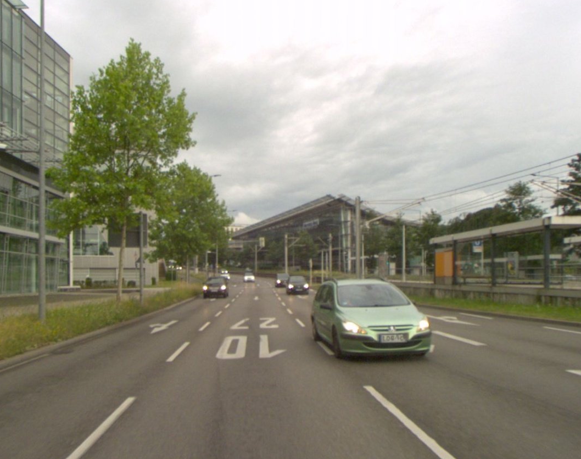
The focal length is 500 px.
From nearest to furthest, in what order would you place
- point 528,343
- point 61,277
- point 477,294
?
point 528,343
point 477,294
point 61,277

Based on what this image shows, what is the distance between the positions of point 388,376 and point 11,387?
631cm

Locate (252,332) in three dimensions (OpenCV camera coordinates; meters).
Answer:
(-1.29, 3.25, 15.36)

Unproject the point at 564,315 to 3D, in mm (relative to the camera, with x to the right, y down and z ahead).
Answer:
(8804, 2891, 17019)

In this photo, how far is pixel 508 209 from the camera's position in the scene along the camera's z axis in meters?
61.6

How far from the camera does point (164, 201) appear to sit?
20.4m

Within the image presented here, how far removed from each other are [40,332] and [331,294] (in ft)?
24.5

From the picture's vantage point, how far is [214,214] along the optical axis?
1792 inches

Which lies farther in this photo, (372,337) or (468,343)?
(468,343)

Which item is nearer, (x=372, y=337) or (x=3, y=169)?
(x=372, y=337)

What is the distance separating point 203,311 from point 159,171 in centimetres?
732

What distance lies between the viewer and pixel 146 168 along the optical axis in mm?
21213

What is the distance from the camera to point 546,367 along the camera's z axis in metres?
8.97

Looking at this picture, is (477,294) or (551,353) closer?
(551,353)

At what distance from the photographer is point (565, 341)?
12158 millimetres

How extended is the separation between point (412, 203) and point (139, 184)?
25.9 meters

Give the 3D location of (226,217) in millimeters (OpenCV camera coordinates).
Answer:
(-6010, -946, 44434)

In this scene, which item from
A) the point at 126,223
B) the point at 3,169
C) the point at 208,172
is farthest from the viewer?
the point at 208,172

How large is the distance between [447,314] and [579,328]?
21.4 feet

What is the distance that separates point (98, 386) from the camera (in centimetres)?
774

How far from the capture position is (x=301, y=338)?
1350 centimetres

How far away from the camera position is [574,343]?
39.1ft

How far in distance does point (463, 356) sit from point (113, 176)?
15.9 meters
